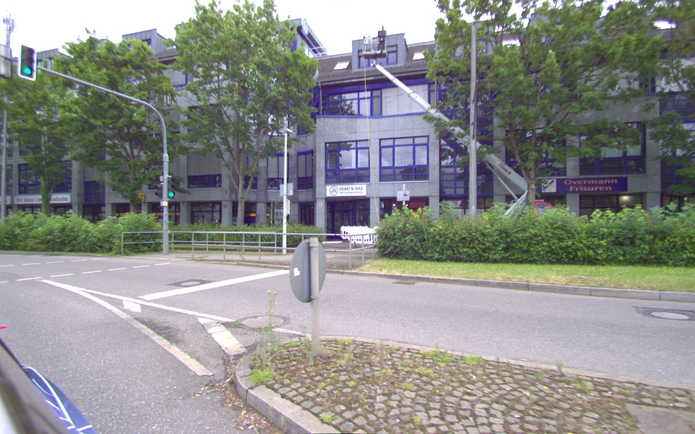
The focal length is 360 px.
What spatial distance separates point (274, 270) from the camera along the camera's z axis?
10.1m

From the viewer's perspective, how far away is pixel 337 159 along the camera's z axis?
24230 millimetres

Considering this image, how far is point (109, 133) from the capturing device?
945 inches

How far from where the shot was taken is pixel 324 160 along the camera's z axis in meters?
24.4

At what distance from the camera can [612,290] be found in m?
6.48

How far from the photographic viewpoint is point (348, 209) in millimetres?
28063

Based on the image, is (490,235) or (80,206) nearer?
(490,235)

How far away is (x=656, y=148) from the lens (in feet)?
62.1

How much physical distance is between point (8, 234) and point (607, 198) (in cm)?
3301

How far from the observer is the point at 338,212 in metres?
33.5

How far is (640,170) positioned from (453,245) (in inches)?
581

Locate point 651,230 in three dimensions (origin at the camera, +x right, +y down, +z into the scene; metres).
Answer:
(8.84, 0.40, 10.33)

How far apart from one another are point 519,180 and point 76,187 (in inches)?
1350

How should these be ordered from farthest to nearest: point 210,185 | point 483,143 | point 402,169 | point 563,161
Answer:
point 210,185 → point 402,169 → point 483,143 → point 563,161

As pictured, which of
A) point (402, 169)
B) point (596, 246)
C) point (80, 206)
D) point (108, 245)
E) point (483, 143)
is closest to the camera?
point (596, 246)

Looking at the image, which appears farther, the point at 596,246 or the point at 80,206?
the point at 80,206

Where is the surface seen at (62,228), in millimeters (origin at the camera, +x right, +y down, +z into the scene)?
(-12941, 569, 16679)

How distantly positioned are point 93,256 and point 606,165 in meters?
25.4

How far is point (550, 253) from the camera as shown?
10857 mm

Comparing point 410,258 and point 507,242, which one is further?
point 410,258

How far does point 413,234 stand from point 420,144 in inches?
468

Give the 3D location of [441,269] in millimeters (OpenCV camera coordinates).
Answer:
(2487, 1317, 8998)

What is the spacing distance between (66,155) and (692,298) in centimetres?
3278
